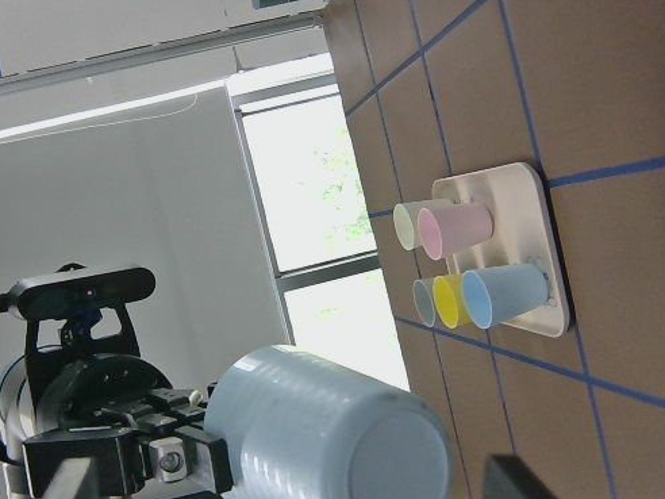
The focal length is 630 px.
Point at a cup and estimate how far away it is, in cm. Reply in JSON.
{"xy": [502, 294], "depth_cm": 77.5}
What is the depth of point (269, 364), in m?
0.295
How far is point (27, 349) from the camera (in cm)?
40.9
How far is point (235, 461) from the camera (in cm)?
27.6
